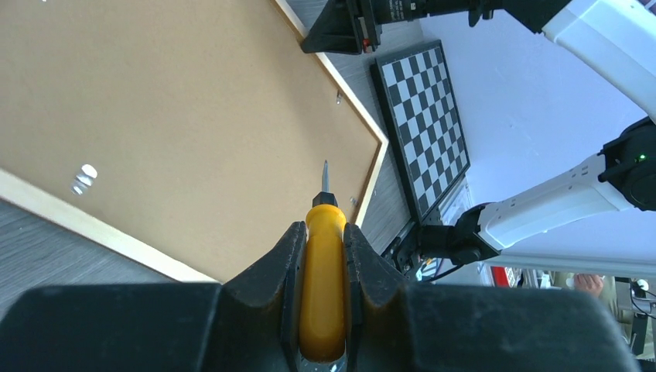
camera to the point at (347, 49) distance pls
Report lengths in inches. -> 16.3 inches
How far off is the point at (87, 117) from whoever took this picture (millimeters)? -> 256 millimeters
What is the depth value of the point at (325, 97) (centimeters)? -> 46.6 centimeters
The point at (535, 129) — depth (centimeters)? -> 73.2 centimeters
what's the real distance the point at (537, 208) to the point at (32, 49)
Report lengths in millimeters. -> 565 millimeters
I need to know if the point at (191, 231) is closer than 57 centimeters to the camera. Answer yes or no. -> yes
